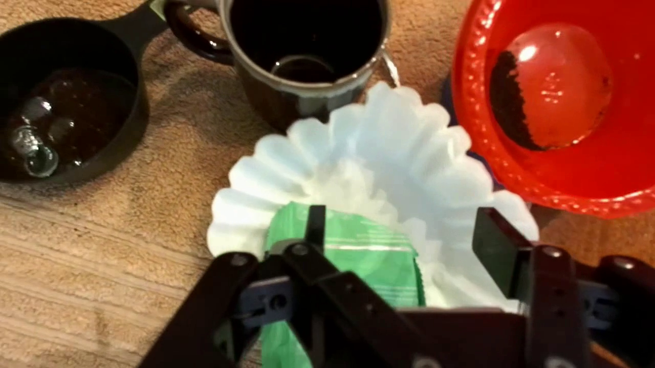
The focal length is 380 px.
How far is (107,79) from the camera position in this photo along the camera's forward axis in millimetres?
224

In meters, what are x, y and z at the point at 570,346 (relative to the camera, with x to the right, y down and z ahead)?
(0.047, 0.031, 0.073)

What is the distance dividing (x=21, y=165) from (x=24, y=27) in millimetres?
71

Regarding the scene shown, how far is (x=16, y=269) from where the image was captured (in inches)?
8.11

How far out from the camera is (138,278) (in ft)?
0.688

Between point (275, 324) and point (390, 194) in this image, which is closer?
point (275, 324)

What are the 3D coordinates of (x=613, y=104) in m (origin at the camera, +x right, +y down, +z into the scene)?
(0.174, -0.050, 0.231)

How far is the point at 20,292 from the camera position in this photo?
20.4 cm

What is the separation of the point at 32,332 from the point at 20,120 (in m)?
0.116

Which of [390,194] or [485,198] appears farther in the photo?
[390,194]

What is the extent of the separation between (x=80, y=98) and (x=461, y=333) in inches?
9.30

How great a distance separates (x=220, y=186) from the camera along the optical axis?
0.732ft

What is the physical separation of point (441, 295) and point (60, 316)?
0.211 metres

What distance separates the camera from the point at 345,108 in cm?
18.3

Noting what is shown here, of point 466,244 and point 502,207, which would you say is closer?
point 502,207

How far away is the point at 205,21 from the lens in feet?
0.780

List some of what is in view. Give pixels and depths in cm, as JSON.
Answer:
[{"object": "filters", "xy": [409, 138], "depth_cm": 19.2}, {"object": "bowl", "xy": [558, 97], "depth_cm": 23.3}, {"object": "green packet", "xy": [373, 255], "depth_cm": 19.2}]

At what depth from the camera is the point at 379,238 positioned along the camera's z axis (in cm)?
19.9
